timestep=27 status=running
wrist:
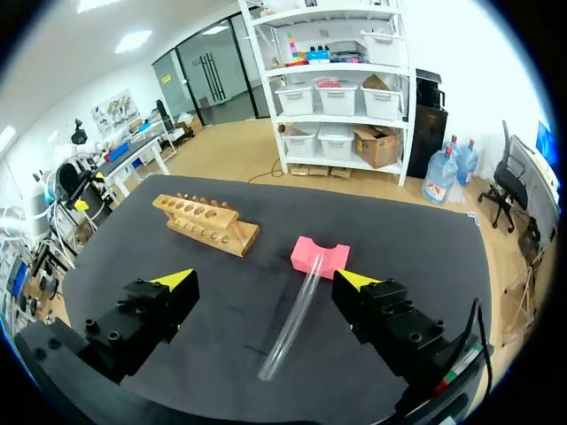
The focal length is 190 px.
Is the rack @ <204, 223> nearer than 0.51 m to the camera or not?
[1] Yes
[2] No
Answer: 1
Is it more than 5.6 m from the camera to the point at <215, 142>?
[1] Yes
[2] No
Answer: 2
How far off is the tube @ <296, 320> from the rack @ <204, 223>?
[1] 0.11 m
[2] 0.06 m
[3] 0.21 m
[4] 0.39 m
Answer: 3
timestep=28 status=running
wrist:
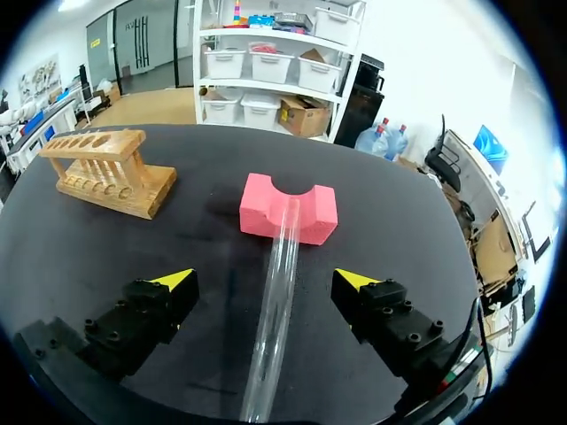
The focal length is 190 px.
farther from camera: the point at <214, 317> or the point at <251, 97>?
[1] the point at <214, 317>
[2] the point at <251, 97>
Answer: 2
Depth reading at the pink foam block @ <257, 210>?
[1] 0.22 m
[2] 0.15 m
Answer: 2
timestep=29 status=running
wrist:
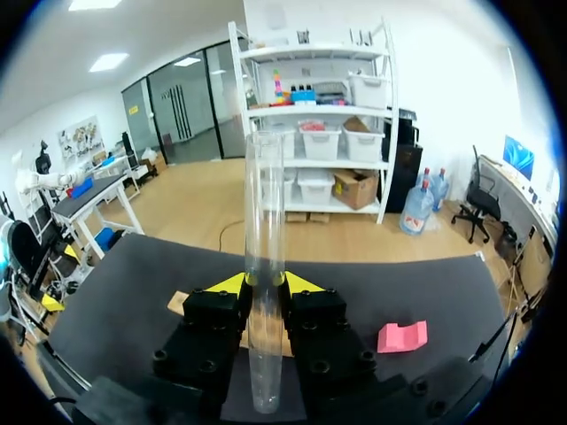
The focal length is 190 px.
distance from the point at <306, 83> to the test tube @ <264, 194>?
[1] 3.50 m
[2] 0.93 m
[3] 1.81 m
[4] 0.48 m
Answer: 3
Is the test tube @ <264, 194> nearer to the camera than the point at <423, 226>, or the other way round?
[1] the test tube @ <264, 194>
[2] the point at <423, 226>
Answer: 1
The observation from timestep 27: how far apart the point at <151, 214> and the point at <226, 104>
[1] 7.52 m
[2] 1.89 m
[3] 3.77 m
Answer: 3
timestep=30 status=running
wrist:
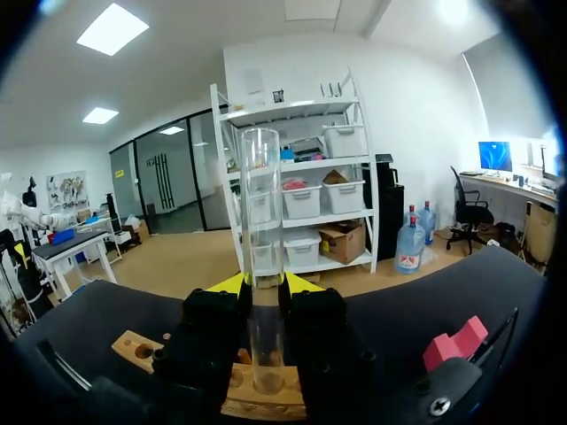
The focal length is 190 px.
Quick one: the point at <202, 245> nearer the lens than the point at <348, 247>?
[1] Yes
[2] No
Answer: 2
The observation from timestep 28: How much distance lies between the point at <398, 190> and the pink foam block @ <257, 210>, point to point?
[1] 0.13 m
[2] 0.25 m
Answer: 2
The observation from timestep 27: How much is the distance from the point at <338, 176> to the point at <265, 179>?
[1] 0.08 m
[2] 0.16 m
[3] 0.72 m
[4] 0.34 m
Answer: 3
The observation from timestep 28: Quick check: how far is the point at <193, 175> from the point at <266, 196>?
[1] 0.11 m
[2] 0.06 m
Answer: 1
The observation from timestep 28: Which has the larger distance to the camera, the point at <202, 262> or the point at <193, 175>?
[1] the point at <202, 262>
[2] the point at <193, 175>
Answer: 2
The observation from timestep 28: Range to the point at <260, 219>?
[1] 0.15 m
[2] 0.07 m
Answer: 1
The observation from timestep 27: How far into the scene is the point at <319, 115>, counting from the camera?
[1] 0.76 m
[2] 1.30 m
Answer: 2
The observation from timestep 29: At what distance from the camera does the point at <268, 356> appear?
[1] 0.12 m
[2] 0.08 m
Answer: 2
